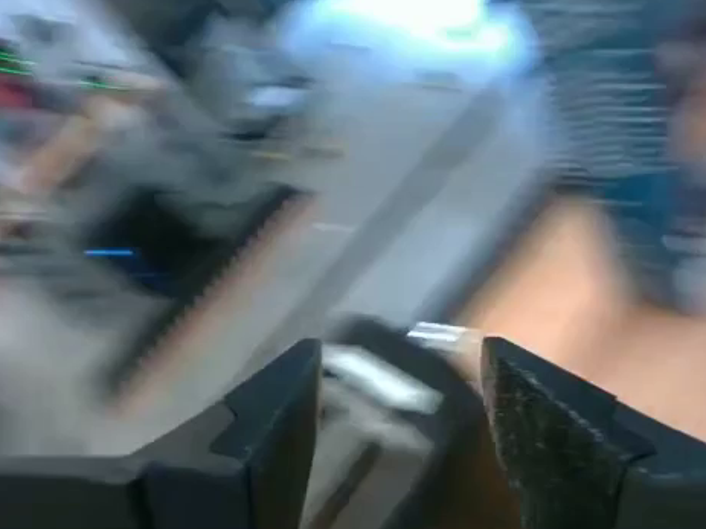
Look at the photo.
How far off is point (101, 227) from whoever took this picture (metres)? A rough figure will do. 2.5 m or so.
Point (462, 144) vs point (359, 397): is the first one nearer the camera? Nope.
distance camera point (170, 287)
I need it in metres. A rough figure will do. Looks like 2.6 m.
